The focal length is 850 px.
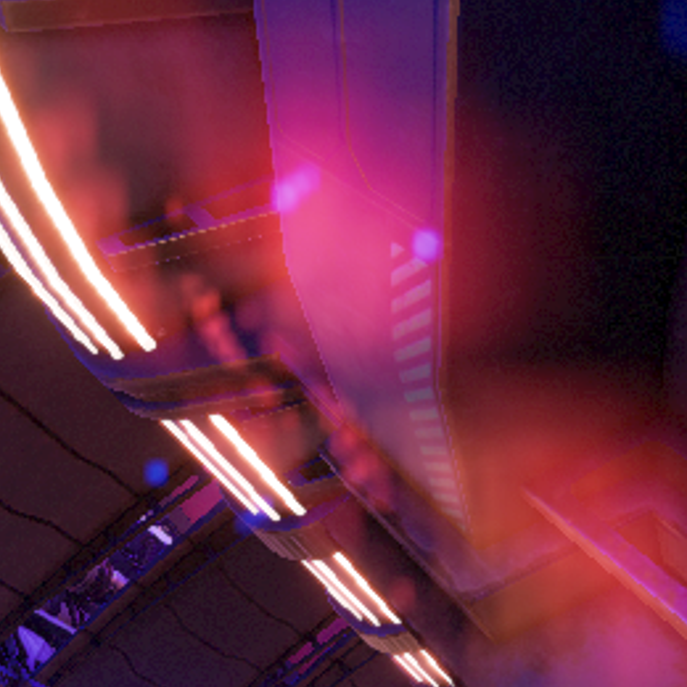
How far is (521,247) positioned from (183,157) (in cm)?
161

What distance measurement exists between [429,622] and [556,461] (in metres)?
0.80

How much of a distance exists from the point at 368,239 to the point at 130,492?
26.8 ft

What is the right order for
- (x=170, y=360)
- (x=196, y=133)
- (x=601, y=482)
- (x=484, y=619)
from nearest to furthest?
(x=601, y=482) → (x=484, y=619) → (x=196, y=133) → (x=170, y=360)

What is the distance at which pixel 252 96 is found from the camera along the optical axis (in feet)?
9.52

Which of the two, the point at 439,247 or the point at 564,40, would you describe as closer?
the point at 564,40

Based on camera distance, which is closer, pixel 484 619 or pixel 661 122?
pixel 661 122

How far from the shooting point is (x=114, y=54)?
268 cm

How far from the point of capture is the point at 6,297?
7.25m

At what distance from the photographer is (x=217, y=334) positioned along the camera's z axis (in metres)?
3.41

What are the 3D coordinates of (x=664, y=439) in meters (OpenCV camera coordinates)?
(0.80, 0.25, 2.22)

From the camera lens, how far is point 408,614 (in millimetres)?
2767

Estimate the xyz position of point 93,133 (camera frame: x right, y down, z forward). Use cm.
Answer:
(-85, -70, 282)

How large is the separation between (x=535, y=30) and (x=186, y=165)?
1.77 meters

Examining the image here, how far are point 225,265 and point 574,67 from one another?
6.62ft

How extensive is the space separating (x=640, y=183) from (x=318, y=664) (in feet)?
45.0

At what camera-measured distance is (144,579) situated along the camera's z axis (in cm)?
1034

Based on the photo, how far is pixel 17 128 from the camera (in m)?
2.71

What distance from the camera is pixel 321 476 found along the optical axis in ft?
14.3

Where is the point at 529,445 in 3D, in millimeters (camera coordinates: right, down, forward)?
(459, 261, 2173)

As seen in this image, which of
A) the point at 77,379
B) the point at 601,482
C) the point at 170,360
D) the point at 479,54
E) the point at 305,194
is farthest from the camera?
the point at 77,379

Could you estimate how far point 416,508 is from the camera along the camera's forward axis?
2.58m

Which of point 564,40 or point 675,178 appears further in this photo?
point 675,178
